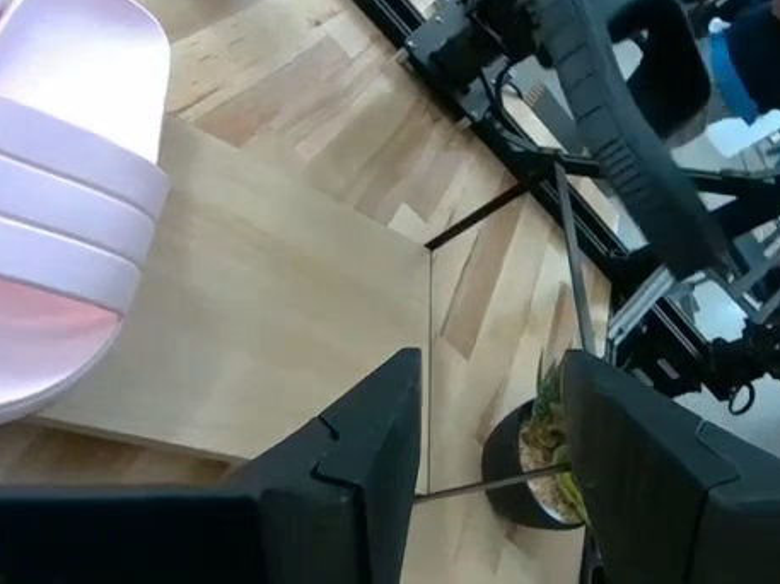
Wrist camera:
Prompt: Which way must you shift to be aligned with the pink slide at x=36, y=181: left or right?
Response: Left.

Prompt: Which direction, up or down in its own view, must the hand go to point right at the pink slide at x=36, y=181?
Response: Up.

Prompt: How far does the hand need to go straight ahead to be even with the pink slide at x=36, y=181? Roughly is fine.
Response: About 5 inches.

